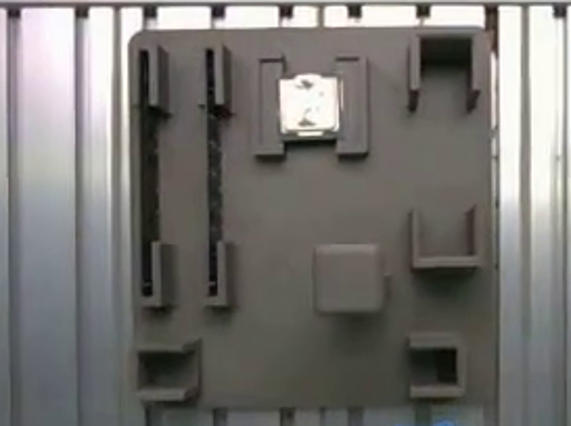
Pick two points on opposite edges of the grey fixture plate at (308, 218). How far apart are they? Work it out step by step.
Real span: about 21.9 cm
Opposite edges: (312, 28), (312, 408)
Span in the image = 408 - 28 = 380 px
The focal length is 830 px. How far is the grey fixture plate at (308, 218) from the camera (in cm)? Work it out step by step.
Depth = focal length * real span / span in the image = 830 * 21.9 / 380 = 47.8 cm
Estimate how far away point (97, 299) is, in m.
0.485
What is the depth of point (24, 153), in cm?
48.1
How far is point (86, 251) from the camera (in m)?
0.484
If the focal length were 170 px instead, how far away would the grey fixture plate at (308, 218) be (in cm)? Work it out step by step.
Depth = focal length * real span / span in the image = 170 * 21.9 / 380 = 9.8 cm
